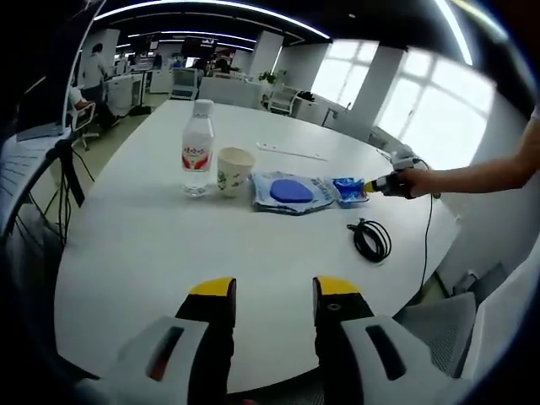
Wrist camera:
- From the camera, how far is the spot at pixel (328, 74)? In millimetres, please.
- 3363 mm
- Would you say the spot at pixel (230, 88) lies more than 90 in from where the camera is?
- No
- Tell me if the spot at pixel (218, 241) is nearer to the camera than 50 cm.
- Yes
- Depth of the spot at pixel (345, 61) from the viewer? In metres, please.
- 2.823 m
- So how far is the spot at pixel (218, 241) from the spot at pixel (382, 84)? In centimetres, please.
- 334.4 cm
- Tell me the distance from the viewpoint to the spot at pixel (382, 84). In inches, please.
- 83.8 in
